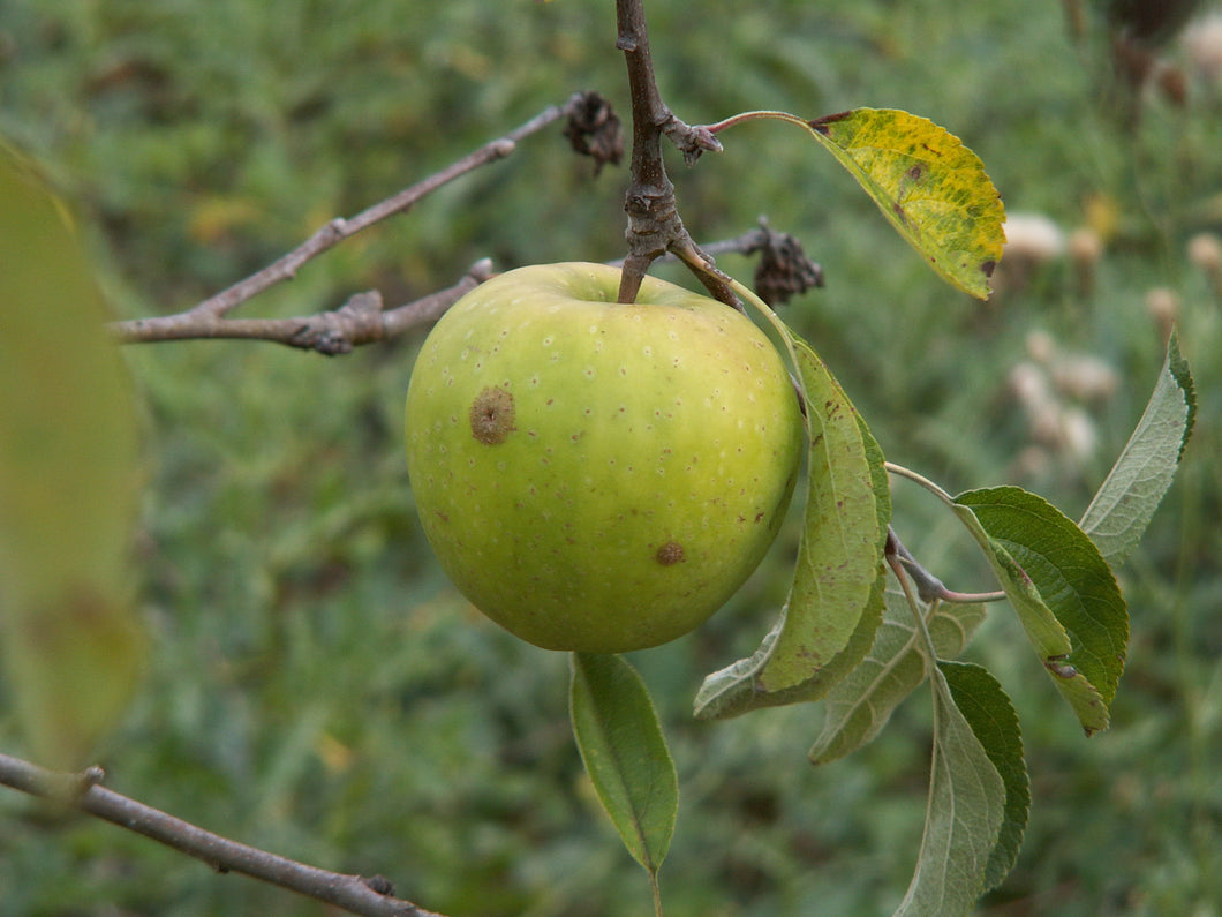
The vector from the yellowing leaf at 917,185 to the thin twig at 309,249 has a length of 14.2 cm.
The estimated width of the green apple at 597,453 is 6.6 cm.
Of the two, the yellowing leaf at 917,185 and the thin twig at 309,249, the farther is the thin twig.
